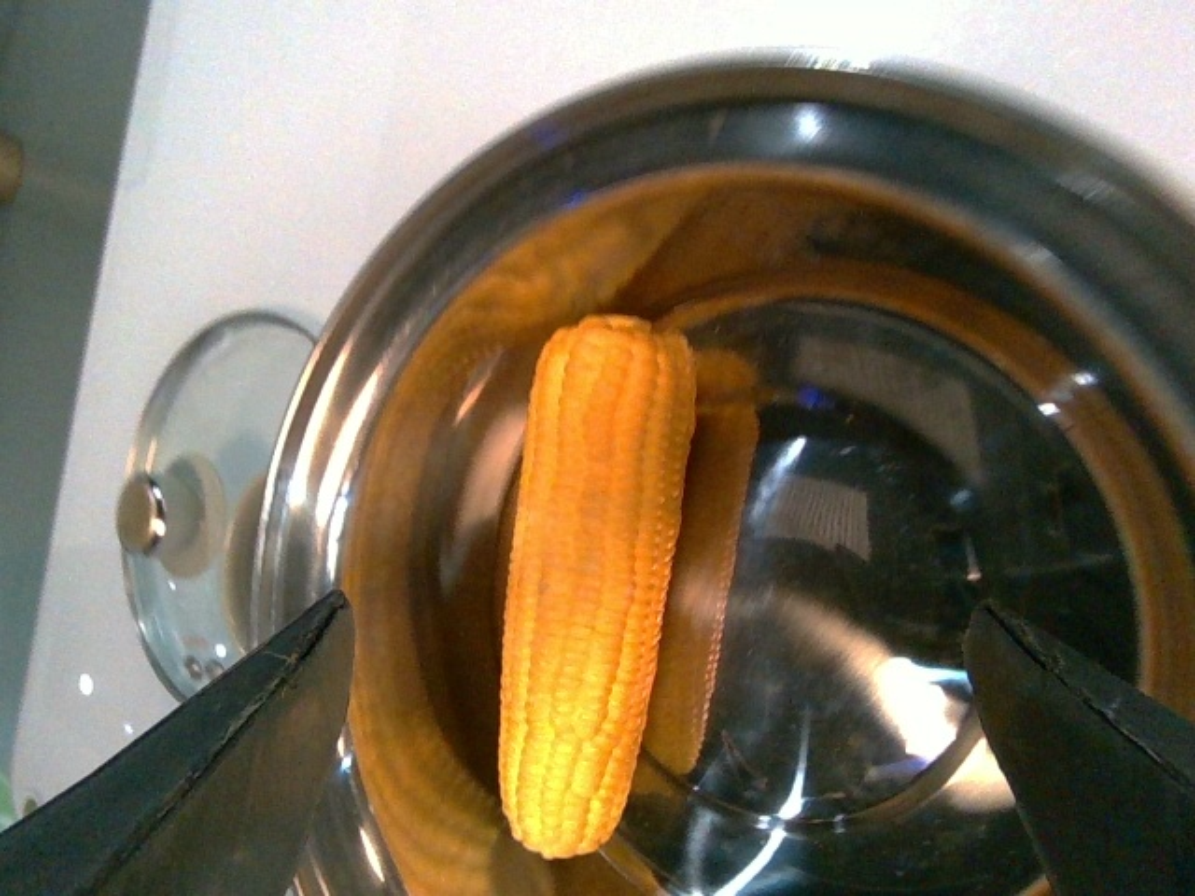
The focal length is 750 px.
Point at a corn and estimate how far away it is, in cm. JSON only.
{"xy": [611, 411], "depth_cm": 20.5}
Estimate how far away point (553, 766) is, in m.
0.215
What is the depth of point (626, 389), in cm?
20.4
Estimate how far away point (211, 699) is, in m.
0.078
